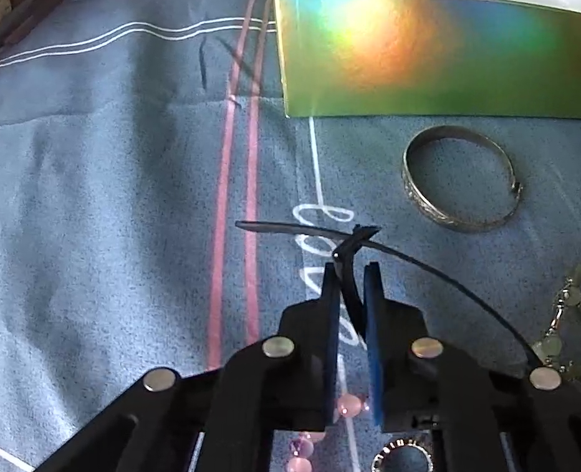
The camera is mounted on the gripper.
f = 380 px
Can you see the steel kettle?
Nope
Locate the blue cloth and estimate the distance from the camera (cm). If something is missing from the image, reply 'NOT_FOUND'.
(98, 153), 20.1 centimetres
How far is the spot at pixel (279, 436) from me, looking through this camera, in cm?
About 12.2 centimetres.
How far does the camera sit from the spot at pixel (244, 51), in cm?
I'd say 24.0 centimetres.
